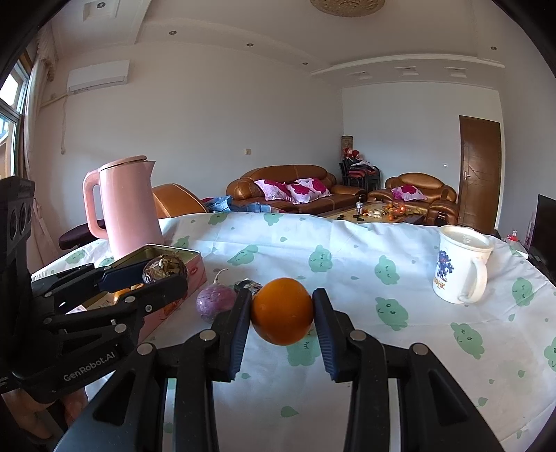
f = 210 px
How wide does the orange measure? 3 centimeters.
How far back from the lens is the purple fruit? 22 centimeters.
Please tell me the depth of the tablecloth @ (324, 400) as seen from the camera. 14 centimeters.
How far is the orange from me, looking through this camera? 10 centimeters.
